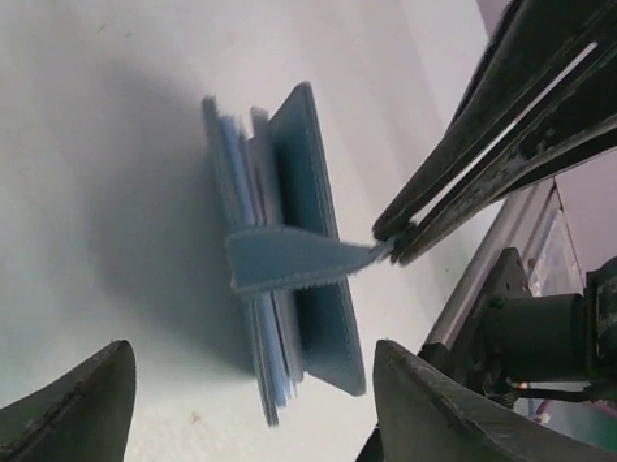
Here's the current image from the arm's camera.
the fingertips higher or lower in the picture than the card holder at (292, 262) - Lower.
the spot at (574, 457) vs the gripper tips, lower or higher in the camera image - Lower.
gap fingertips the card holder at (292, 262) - 28 millimeters.
